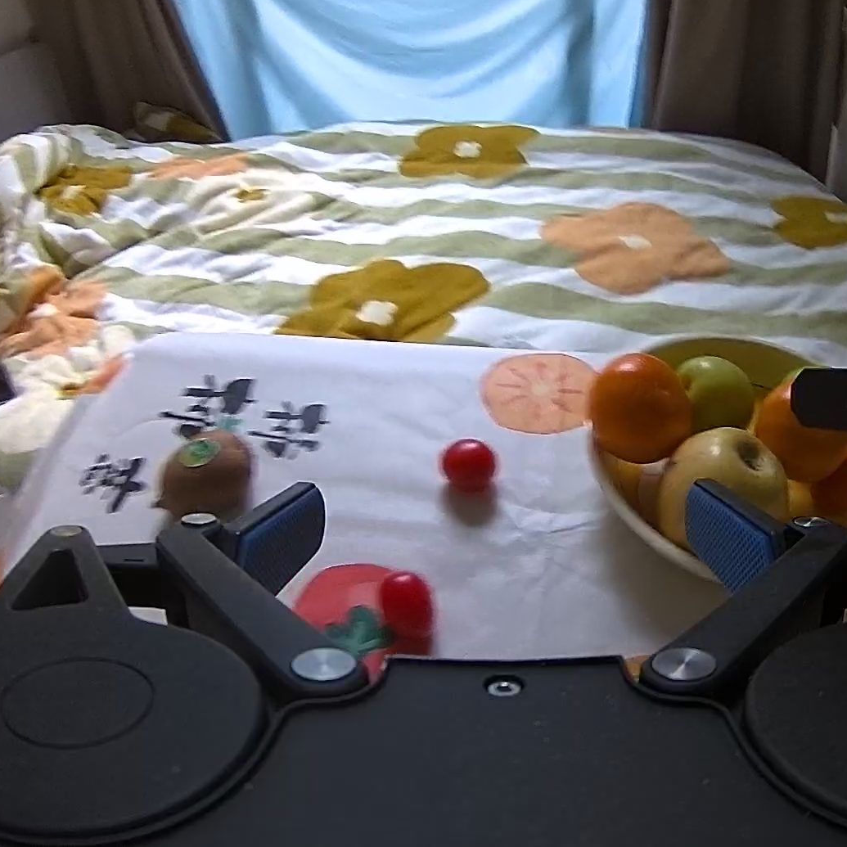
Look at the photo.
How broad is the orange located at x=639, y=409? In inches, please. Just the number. 2.1
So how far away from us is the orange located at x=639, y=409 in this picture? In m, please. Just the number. 0.317
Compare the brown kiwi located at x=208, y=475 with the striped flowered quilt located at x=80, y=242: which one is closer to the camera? brown kiwi
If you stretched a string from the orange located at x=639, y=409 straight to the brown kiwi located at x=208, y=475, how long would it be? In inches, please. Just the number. 9.7
